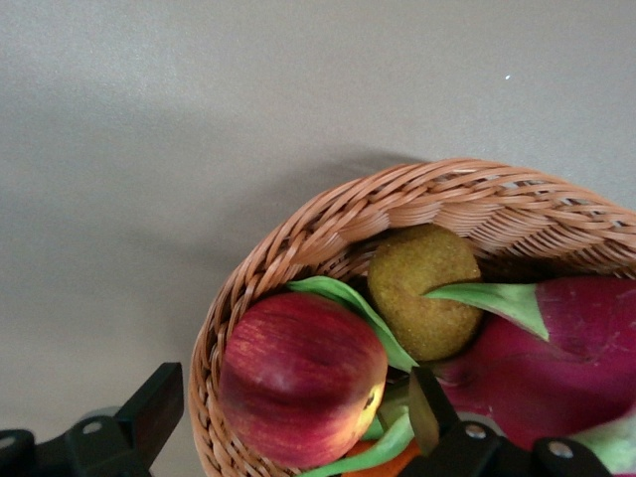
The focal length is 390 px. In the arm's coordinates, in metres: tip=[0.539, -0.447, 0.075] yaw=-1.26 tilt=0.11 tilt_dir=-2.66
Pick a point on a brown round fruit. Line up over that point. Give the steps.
Brown round fruit: at (424, 289)
Going straight down, the gripper lands at: (296, 388)
Gap right in the image: about 0.058 m
Gap up in the image: about 0.037 m
Image right, in the arm's axes = (cos(yaw), sin(yaw)) = (cos(-1.26), sin(-1.26)) = (0.306, -0.952)
Image up, in the arm's axes = (-sin(yaw), cos(yaw)) = (0.952, 0.306)
Move = gap right * image right + gap up * image up = 0.058 * (0.306, -0.952) + 0.037 * (0.952, 0.306) = (0.053, -0.044) m
New position = tip + move = (0.539, -0.447) + (0.053, -0.044) = (0.592, -0.491) m
Length of the move = sqrt(0.053^2 + (-0.044)^2) = 0.069 m
Already lined up (within 0.02 m)? 0.069 >= 0.02, so no
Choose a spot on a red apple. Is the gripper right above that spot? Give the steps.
Red apple: at (297, 378)
Going straight down, the gripper lands at: (296, 388)
Gap right in the image: about 0.001 m
Gap up in the image: about 0.016 m
Image right, in the arm's axes = (cos(yaw), sin(yaw)) = (cos(-1.26), sin(-1.26)) = (0.306, -0.952)
Image up, in the arm's axes = (-sin(yaw), cos(yaw)) = (0.952, 0.306)
Move = gap right * image right + gap up * image up = 0.001 * (0.306, -0.952) + 0.016 * (0.952, 0.306) = (0.016, 0.004) m
New position = tip + move = (0.539, -0.447) + (0.016, 0.004) = (0.555, -0.443) m
Length of the move = sqrt(0.016^2 + 0.004^2) = 0.016 m
Lined up (within 0.02 m)? 0.016 < 0.02, so yes
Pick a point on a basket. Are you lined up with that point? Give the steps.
Basket: at (327, 215)
Going straight down, the gripper lands at: (296, 388)
Gap right in the image: about 0.014 m
Gap up in the image: about 0.072 m
Image right, in the arm's axes = (cos(yaw), sin(yaw)) = (cos(-1.26), sin(-1.26)) = (0.306, -0.952)
Image up, in the arm's axes = (-sin(yaw), cos(yaw)) = (0.952, 0.306)
Move = gap right * image right + gap up * image up = 0.014 * (0.306, -0.952) + 0.072 * (0.952, 0.306) = (0.073, 0.009) m
New position = tip + move = (0.539, -0.447) + (0.073, 0.009) = (0.612, -0.438) m
Length of the move = sqrt(0.073^2 + 0.009^2) = 0.074 m
Lined up (within 0.02 m)? 0.074 >= 0.02, so no
